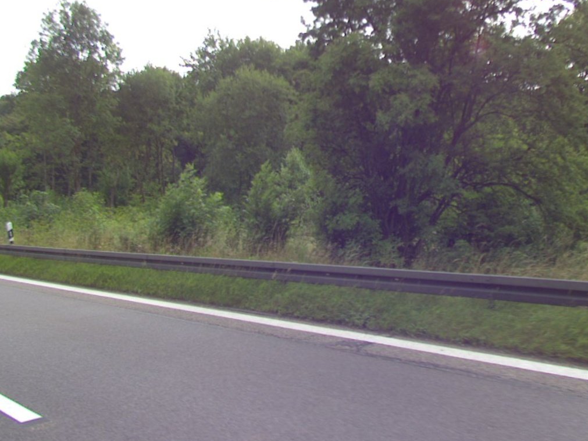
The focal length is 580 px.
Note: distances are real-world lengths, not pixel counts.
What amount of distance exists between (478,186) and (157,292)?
704 centimetres

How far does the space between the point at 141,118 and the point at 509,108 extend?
55201mm

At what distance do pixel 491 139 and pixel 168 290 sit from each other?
22.4ft

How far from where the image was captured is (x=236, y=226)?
16333 mm

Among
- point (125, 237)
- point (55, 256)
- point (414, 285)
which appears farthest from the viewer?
point (125, 237)

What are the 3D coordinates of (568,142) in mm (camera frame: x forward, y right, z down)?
(10810, 5338, -1470)

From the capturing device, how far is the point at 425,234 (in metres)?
11.9

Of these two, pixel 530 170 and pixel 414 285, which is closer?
pixel 414 285

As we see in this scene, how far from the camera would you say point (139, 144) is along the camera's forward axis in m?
71.3

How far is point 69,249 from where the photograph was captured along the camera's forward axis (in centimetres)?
1672

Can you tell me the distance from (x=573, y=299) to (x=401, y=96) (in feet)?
18.2

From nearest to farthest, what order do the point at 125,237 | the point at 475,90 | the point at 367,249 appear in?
the point at 475,90 < the point at 367,249 < the point at 125,237

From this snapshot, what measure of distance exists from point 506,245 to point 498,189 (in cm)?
132

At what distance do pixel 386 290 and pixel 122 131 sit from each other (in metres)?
58.0

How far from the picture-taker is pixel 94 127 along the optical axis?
207 feet

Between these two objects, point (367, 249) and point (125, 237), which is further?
point (125, 237)

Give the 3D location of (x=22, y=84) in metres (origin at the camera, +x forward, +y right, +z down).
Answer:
(60.78, -27.11, -13.28)

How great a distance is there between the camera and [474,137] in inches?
444

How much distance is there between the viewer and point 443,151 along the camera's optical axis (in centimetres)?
1250

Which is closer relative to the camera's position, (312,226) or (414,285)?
(414,285)

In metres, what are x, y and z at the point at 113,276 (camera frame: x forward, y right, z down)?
(12.95, -3.85, 1.17)

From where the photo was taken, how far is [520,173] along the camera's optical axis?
1219cm

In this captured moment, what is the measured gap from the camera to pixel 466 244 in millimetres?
12387
